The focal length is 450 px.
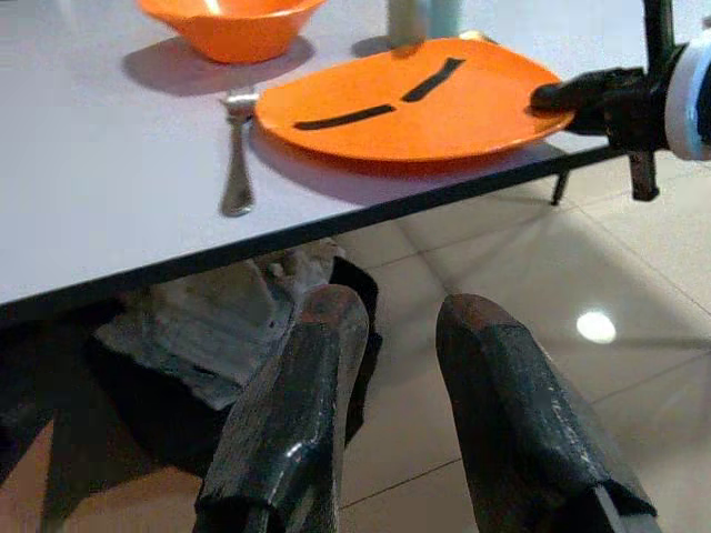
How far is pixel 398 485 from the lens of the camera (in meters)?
0.774

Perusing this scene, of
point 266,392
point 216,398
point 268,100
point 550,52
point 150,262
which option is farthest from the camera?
point 216,398

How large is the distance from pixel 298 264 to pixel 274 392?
763 mm

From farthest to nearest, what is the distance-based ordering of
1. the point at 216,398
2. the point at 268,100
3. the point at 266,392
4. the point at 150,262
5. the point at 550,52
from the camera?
1. the point at 216,398
2. the point at 550,52
3. the point at 268,100
4. the point at 150,262
5. the point at 266,392

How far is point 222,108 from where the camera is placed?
1.220 ft

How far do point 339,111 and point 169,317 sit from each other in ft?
1.730

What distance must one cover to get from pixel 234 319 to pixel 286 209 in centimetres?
52.2

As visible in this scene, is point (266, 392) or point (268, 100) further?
point (268, 100)

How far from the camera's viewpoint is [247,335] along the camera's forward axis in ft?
2.448

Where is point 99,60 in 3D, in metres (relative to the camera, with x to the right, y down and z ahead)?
(-0.262, -0.211, 0.456)

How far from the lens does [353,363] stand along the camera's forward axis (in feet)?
0.282

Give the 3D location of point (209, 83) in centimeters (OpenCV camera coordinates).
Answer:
(-13.4, -16.7, 40.7)

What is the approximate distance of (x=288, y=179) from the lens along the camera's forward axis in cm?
29.6

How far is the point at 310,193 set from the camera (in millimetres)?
285

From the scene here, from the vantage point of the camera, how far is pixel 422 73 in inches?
15.35

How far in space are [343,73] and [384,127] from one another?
0.092 metres

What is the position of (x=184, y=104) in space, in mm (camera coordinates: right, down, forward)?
(-146, -137, 379)

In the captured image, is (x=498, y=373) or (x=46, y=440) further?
(x=46, y=440)

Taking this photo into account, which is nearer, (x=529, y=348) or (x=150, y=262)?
(x=529, y=348)

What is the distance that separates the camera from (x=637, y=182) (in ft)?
0.892

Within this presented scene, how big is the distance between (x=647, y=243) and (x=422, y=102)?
3.385 ft

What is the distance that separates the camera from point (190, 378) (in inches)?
28.96

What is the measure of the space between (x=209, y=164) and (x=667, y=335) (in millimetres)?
1007
